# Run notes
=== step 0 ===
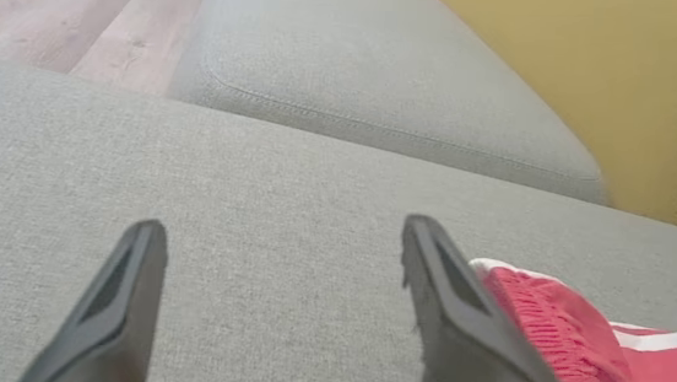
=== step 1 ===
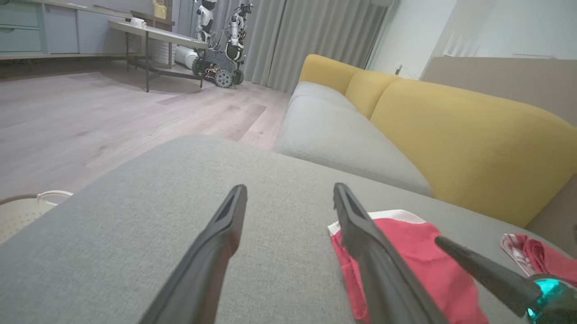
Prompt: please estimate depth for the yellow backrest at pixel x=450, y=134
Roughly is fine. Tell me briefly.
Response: The depth is 81cm.

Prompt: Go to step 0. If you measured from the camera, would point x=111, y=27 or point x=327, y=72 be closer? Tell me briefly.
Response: I'd say point x=327, y=72.

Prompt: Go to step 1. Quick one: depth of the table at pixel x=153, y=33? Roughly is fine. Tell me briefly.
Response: It's 161cm away.

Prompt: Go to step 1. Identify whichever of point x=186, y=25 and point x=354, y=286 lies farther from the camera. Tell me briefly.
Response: Point x=186, y=25 is further away.

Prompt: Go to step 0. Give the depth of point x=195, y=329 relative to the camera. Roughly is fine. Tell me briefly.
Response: Maybe 27cm.

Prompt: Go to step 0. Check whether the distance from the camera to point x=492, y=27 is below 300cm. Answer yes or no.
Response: Yes.

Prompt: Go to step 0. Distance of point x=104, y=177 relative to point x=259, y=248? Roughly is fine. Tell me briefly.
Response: Around 11cm.

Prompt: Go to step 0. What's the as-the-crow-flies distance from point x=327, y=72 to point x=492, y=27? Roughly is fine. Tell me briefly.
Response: Around 71cm, point to point.

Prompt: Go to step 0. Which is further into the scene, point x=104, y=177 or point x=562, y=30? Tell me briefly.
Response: Point x=562, y=30 is deeper.

